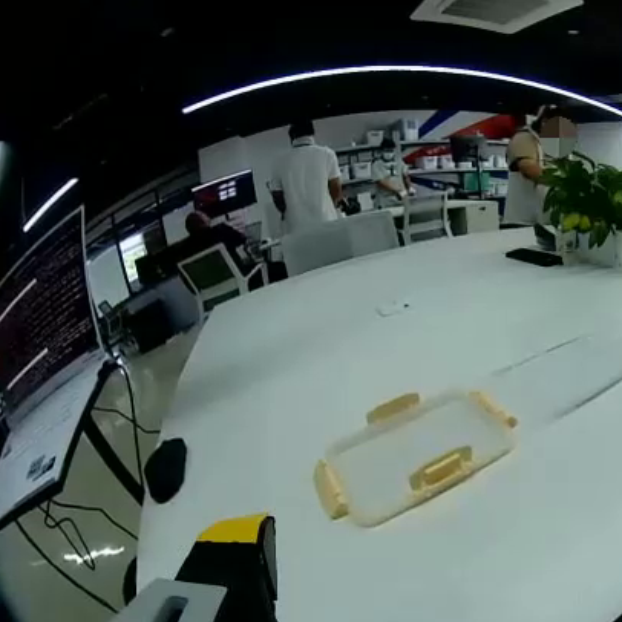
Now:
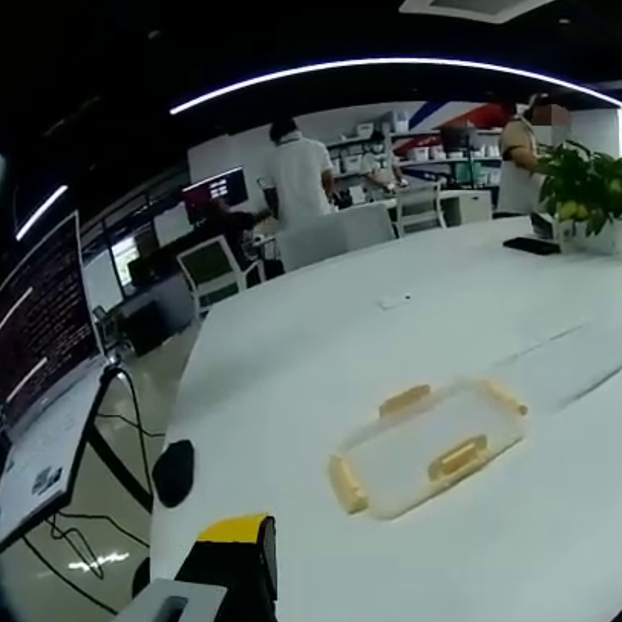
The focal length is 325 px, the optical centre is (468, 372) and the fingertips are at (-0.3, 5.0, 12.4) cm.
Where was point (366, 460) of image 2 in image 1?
[350, 466]
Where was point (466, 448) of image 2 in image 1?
[451, 458]
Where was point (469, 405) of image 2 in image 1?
[458, 415]
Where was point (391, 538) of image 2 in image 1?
[377, 544]
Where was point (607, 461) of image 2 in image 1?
[599, 475]
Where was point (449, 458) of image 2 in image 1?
[433, 469]
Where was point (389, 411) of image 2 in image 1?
[378, 418]
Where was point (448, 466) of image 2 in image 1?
[431, 476]
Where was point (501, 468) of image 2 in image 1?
[488, 479]
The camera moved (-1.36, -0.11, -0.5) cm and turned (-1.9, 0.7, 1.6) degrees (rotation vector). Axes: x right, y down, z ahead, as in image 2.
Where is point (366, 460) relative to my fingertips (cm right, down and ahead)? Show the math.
Match in image 1: (350, 466)
Lens distortion: too large to triangulate
Depth by eye ≈ 30.2 cm
Right of the camera ≈ -10.0 cm
Down from the camera ≈ 8.7 cm
From the fingertips = (right, down, depth) - fingertips = (-10.0, 8.7, 30.2) - (-0.3, 5.0, 12.4) = (-9.7, 3.7, 17.8) cm
Between the fingers? no
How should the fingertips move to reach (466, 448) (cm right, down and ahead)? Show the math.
Match in image 1: (451, 458)
Lens distortion: small
Without the rotation = (451, 458) rotated by (1.9, -0.7, -1.6) degrees = (449, 447)
Shift in x = 449 - 466 = -17 px
Pixels from centre = 449 - 468 = -19 px
Depth = (focal length * move right - pixels from centre * move ahead) / shift = (325 * (-1.36) - (-19) * (-0.5)) / (-17) = (-442 - 9.5) / (-17) = -451.5 / (-17) = 26.6 cm
Right of the camera = (x - centre x) * depth / focal length = (466 - 468) * 26.6 / 325 = -0.2 cm
Down from the camera = (y - centre y) * depth / focal length = (448 - 372) * 26.6 / 325 = 6.2 cm
From the fingertips = (right, down, depth) - fingertips = (-0.2, 6.2, 26.6) - (-0.3, 5.0, 12.4) = (0.1, 1.2, 14.2) cm
Between the fingers? no
